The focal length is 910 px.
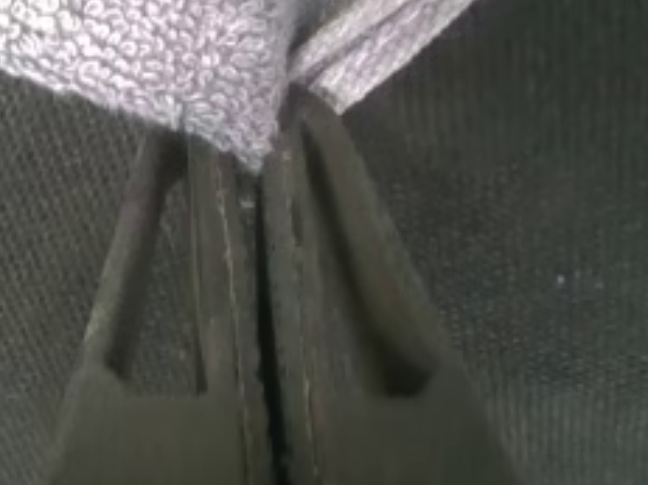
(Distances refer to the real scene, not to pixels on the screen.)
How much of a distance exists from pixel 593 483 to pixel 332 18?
10.9 centimetres

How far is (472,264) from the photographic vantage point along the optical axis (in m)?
0.146

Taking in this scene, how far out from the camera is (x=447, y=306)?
5.95 inches

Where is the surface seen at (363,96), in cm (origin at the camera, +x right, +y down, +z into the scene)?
(0.5, -2.0, 12.5)

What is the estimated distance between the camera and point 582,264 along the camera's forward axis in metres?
0.149

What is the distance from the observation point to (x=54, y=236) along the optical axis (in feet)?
0.441

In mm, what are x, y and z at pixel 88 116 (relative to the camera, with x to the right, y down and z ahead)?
(-32, -17, 121)

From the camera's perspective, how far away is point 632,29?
4.86 inches

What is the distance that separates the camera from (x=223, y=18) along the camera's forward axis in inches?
4.46

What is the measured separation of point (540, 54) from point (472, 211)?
1.03 inches

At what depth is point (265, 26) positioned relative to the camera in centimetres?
11.5

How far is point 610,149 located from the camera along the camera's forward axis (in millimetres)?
135

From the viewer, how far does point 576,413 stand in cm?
17.1

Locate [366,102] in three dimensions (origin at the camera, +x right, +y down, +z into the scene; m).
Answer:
(0.005, -0.019, 0.126)
